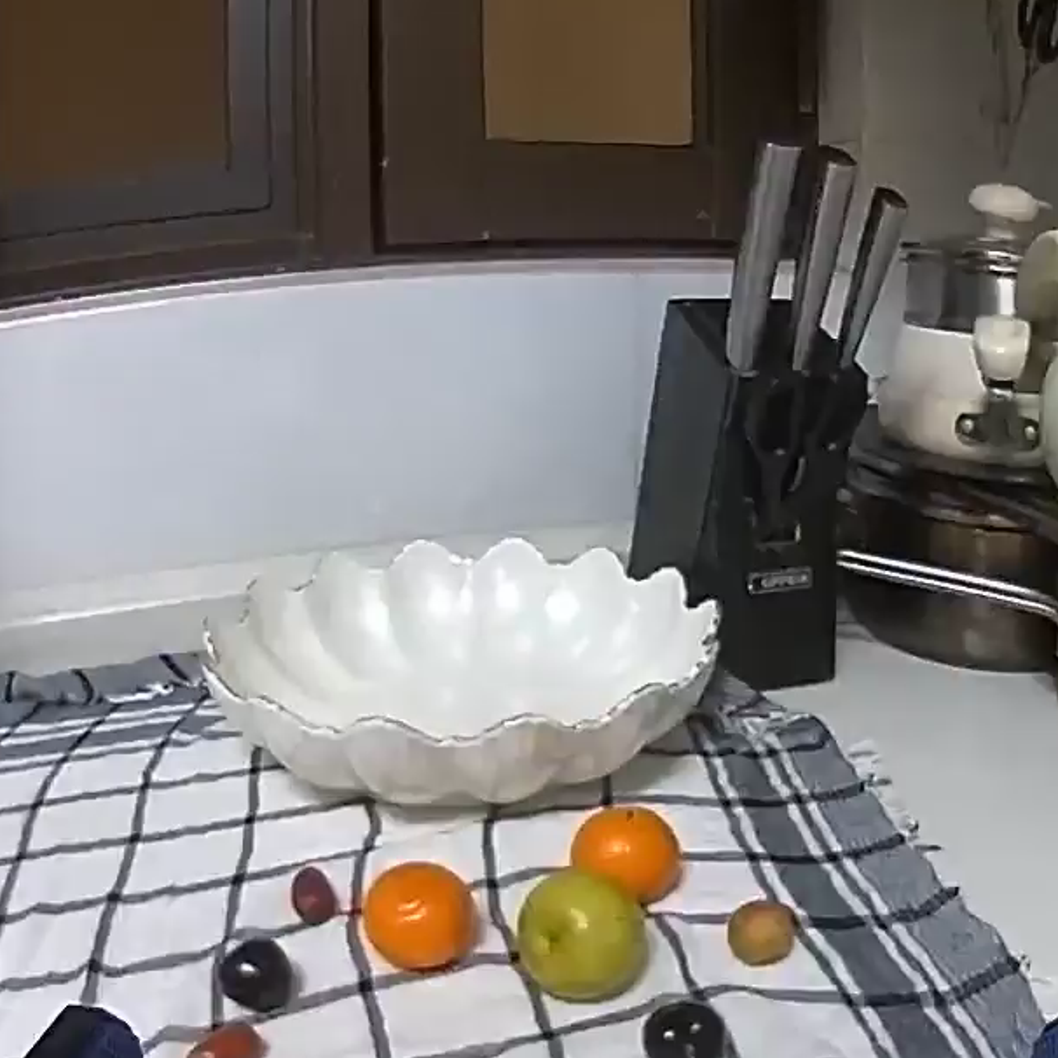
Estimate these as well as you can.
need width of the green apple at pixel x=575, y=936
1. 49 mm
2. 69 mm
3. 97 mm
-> 1. 49 mm
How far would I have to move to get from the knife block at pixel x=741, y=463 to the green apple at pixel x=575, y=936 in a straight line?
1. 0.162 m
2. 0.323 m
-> 2. 0.323 m
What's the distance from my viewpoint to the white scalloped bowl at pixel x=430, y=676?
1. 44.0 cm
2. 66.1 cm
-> 2. 66.1 cm
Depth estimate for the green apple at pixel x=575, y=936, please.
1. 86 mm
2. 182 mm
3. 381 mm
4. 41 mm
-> 3. 381 mm
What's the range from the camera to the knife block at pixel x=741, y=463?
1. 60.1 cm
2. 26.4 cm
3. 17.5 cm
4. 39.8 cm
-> 1. 60.1 cm
